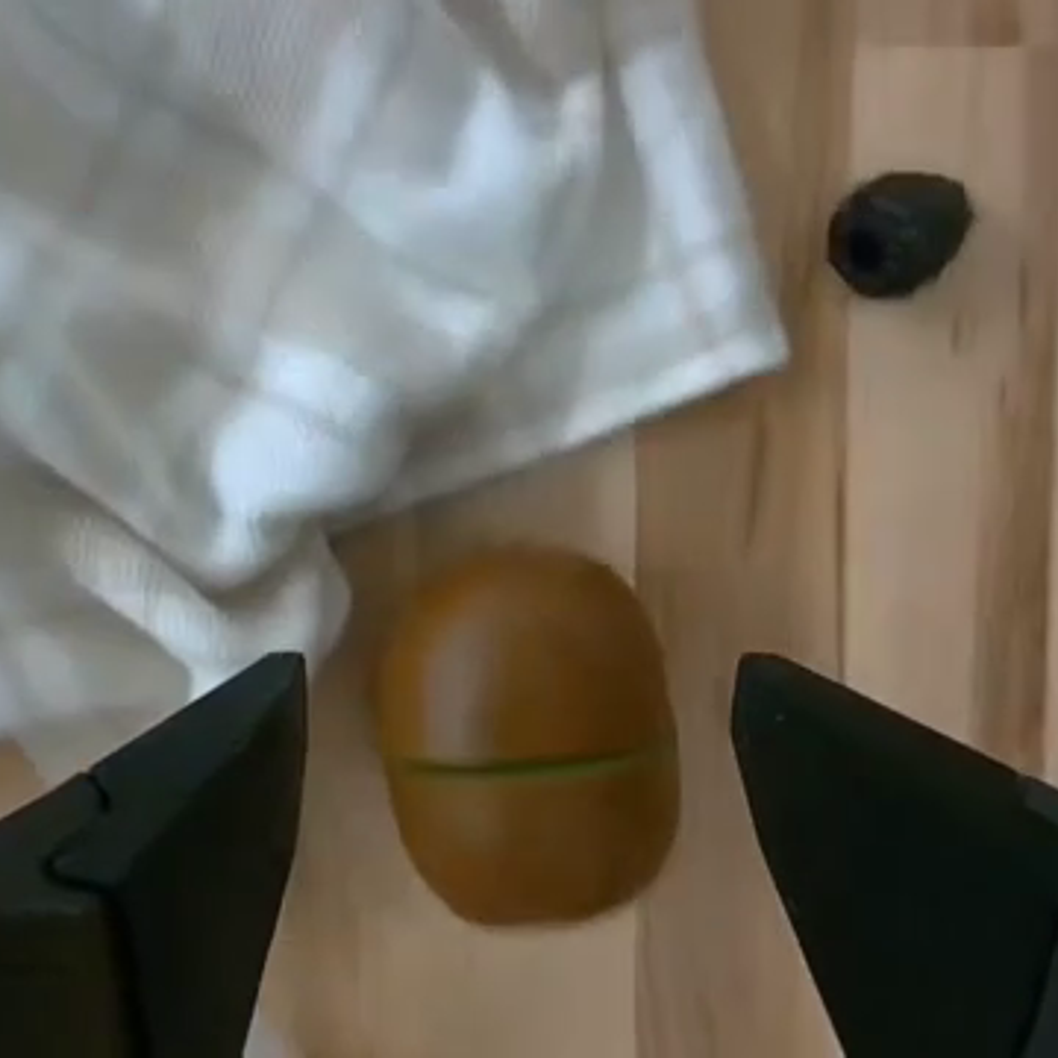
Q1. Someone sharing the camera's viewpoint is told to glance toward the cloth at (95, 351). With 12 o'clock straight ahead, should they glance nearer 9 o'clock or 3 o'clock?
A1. 9 o'clock

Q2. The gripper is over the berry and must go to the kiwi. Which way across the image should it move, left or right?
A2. left

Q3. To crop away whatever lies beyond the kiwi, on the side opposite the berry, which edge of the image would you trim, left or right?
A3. left

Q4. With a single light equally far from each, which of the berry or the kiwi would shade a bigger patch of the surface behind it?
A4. the kiwi

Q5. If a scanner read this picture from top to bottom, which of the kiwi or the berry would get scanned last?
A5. the kiwi

